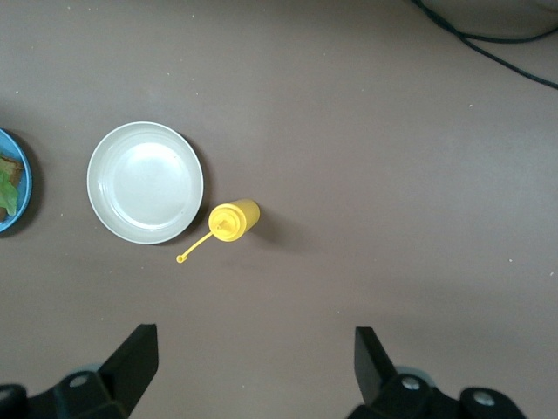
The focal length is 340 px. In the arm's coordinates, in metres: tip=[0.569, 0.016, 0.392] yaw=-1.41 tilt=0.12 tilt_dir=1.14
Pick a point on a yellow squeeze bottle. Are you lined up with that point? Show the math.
Yellow squeeze bottle: at (231, 218)
Where the gripper would land: (295, 234)
Offset right in the image ≈ -0.071 m
Offset up in the image ≈ 0.038 m
Image right, in the arm's axes = (cos(yaw), sin(yaw)) = (cos(-1.41), sin(-1.41)) = (0.160, -0.987)
Image up, in the arm's axes = (-sin(yaw), cos(yaw)) = (0.987, 0.160)
Move = offset right * image right + offset up * image up = -0.071 * (0.160, -0.987) + 0.038 * (0.987, 0.160) = (0.026, 0.076) m
New position = tip + move = (0.569, 0.016) + (0.026, 0.076) = (0.595, 0.092) m
Distance to move = sqrt(0.026^2 + 0.076^2) = 0.080 m
Lined up (within 0.02 m)? 0.080 >= 0.02, so no
